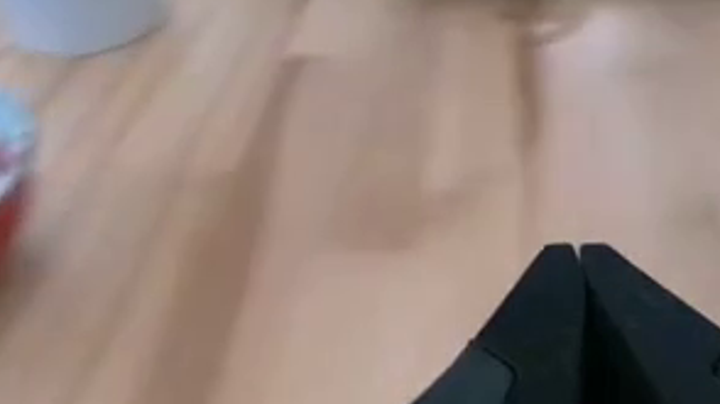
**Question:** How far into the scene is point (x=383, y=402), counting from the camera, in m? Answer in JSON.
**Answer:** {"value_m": 0.293}

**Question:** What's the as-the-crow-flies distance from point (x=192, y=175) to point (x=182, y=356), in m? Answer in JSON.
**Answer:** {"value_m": 0.108}

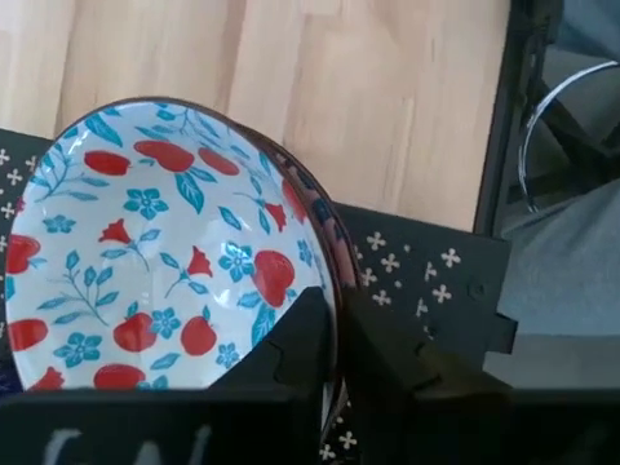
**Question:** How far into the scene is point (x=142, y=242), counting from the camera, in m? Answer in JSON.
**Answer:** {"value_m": 0.144}

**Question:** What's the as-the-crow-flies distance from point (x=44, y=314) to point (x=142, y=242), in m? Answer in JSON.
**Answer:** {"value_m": 0.040}

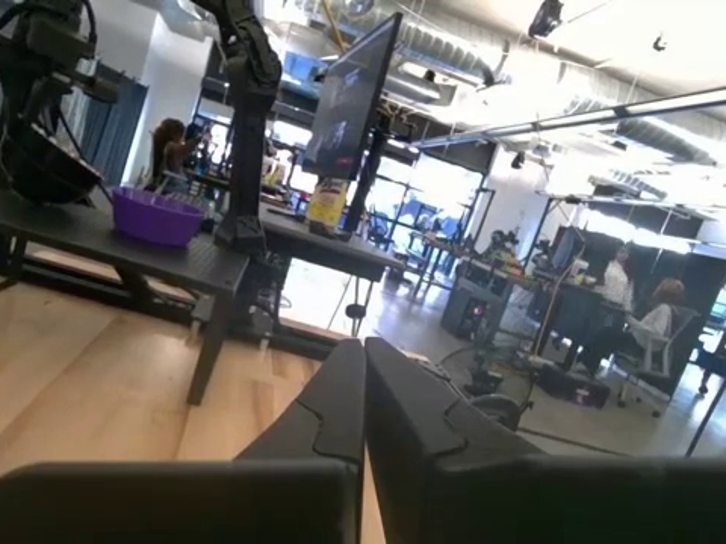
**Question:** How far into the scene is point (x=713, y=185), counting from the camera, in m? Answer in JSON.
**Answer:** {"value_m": 4.448}

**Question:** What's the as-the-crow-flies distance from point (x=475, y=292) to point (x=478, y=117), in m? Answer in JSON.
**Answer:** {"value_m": 1.697}

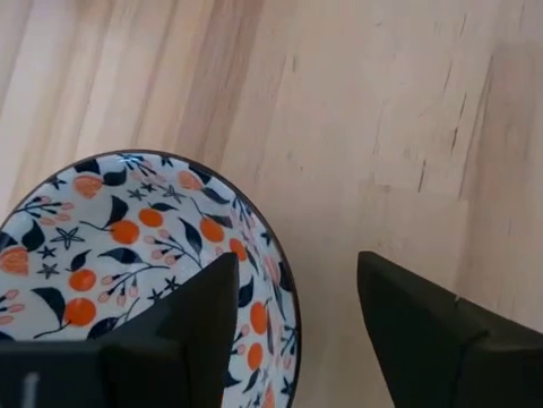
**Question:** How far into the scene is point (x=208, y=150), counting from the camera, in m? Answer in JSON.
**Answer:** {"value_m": 0.181}

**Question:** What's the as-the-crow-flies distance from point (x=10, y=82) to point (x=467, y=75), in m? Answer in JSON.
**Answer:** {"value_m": 0.245}

